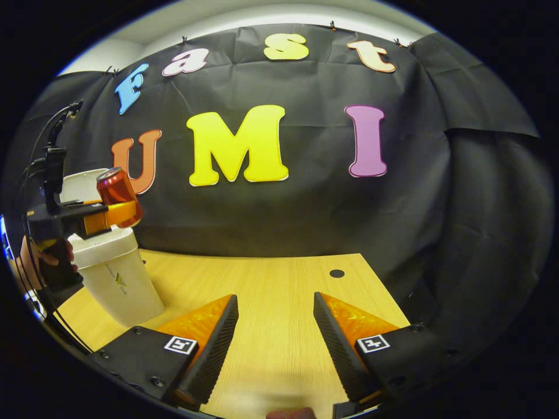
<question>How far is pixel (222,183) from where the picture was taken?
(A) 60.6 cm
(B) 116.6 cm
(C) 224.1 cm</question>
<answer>(A)</answer>
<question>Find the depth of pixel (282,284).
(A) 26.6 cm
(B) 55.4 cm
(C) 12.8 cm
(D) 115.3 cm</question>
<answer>(B)</answer>
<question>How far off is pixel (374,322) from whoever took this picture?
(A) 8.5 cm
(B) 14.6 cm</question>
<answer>(A)</answer>
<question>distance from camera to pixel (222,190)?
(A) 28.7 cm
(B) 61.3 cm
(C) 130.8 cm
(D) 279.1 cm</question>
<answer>(B)</answer>
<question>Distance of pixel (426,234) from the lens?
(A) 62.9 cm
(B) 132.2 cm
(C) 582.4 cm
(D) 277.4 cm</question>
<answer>(A)</answer>
